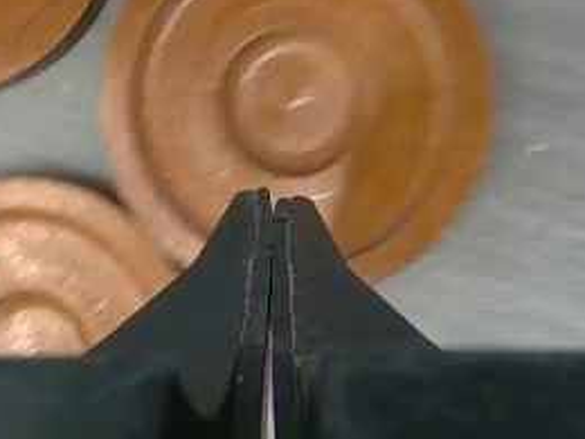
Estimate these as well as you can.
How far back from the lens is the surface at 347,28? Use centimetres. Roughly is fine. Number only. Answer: 23
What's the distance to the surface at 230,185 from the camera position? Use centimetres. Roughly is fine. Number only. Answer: 25
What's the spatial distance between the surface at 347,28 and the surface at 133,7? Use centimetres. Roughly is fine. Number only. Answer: 6
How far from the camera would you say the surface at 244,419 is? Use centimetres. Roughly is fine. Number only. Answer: 7
